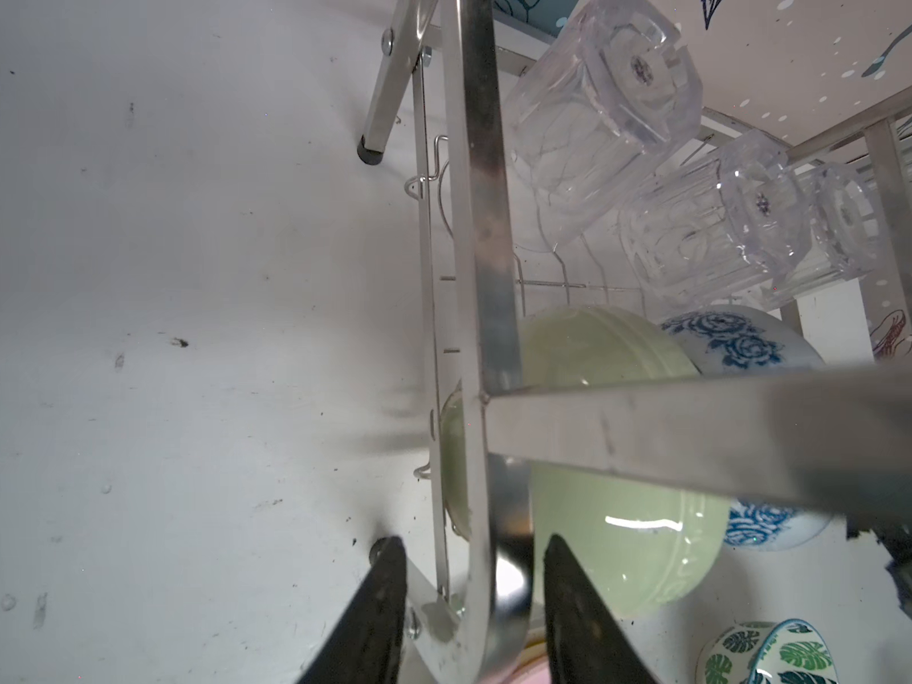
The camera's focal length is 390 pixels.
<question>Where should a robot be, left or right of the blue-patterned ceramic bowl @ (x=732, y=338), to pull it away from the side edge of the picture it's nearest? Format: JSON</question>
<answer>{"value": "left"}</answer>
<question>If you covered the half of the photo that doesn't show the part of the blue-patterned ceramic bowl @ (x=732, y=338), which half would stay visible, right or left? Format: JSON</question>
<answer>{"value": "right"}</answer>
